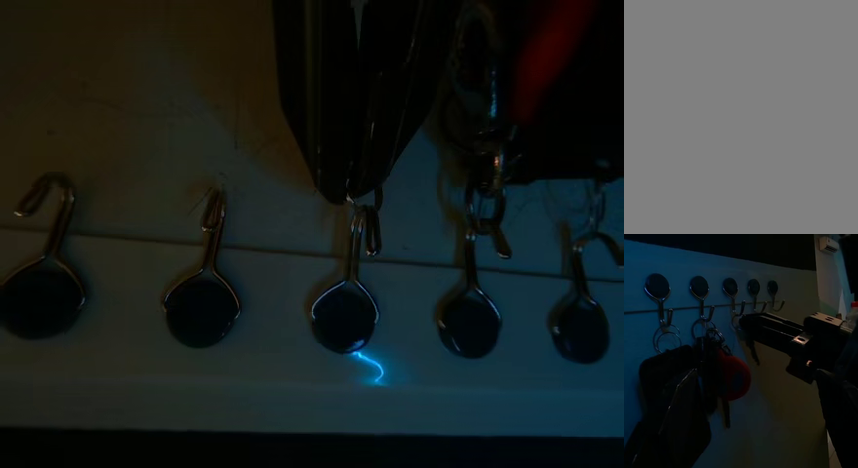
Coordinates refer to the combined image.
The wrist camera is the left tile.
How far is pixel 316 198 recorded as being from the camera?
114mm

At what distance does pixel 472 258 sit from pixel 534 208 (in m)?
0.03

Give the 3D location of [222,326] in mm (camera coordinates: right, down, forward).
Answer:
(-24, 23, 104)

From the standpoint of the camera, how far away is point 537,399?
0.413 ft

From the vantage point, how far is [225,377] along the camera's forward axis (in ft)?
0.36

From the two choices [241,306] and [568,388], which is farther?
[568,388]

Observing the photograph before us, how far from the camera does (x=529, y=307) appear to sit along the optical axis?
0.12 metres

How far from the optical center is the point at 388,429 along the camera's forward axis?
11.9cm

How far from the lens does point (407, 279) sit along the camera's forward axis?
0.12 m

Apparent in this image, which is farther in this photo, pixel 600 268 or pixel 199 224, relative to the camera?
pixel 600 268

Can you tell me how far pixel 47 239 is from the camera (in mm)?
100

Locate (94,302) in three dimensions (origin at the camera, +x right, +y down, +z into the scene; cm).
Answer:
(-5.9, 1.7, 10.3)

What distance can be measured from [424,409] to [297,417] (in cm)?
4.0

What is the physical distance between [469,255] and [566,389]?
0.189ft

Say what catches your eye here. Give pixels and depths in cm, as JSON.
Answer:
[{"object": "red tag", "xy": [546, 48], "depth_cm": 8.8}]

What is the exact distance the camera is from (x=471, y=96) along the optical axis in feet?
0.36
